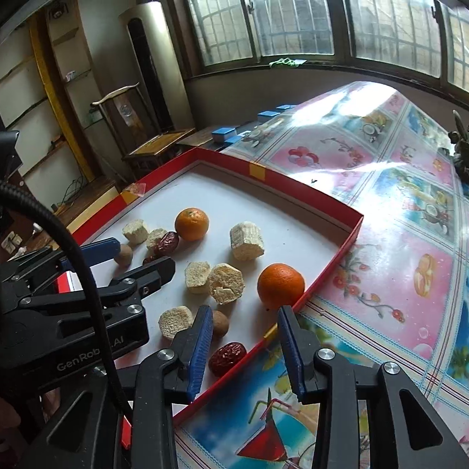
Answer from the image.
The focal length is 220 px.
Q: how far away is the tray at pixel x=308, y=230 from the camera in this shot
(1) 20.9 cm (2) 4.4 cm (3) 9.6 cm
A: 1
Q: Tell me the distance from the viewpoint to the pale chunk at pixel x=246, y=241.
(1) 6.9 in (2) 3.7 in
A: 1
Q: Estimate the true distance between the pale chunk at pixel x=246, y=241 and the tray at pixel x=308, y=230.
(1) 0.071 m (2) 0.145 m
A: 1
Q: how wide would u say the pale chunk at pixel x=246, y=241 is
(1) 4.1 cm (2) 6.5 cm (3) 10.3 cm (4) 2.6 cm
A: 4
